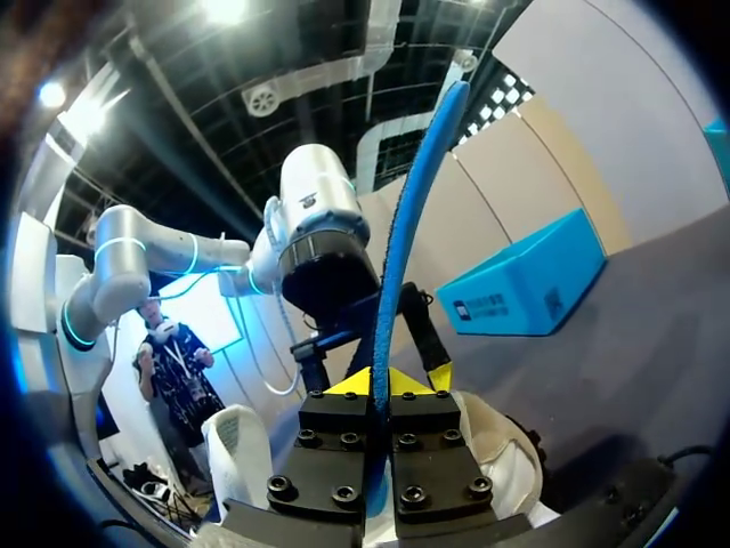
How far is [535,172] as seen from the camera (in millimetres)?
1605

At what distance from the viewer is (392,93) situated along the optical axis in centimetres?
384.0

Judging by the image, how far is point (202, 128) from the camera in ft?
8.666

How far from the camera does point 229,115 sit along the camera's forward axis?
2829mm

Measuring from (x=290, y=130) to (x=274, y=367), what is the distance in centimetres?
440.7

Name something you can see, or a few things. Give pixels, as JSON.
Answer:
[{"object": "insole", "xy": [411, 230]}, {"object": "shoe", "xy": [502, 445]}]

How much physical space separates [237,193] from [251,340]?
172.87 inches

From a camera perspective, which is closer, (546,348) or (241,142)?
(546,348)

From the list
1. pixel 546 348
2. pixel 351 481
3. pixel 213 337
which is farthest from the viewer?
pixel 213 337

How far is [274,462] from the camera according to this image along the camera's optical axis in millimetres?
332

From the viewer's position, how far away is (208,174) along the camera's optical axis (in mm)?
3575

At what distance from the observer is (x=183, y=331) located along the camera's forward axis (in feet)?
3.539

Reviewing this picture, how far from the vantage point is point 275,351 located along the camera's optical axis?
5.934 ft

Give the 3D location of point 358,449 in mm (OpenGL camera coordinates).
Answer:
(-7, -53, -62)

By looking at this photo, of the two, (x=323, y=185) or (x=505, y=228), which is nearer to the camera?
(x=323, y=185)

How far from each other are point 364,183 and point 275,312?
5359 millimetres

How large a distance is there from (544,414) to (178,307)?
2168 millimetres

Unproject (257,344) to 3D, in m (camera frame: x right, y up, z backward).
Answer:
(-1.049, -0.537, -1.792)
